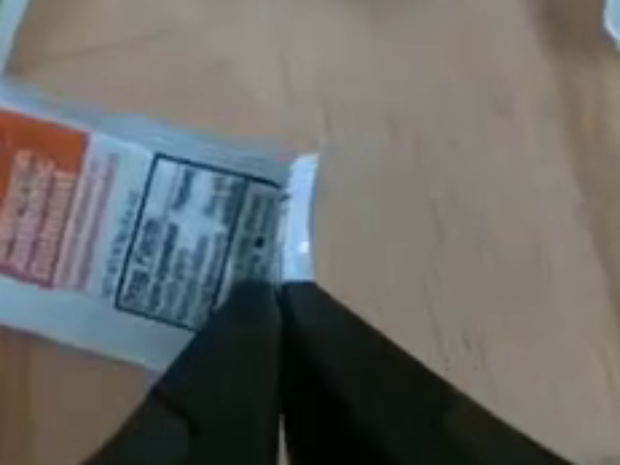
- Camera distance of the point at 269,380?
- 8.1 cm
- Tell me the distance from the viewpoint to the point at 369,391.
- 7.8 cm
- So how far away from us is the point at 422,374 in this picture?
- 8.0 cm
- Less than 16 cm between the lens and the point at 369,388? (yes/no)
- yes
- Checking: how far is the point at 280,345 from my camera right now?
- 9.1 cm
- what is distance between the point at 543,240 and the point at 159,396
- 5.0 cm
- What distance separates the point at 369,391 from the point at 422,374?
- 0.5 cm
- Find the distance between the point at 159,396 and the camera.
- 7.5 cm
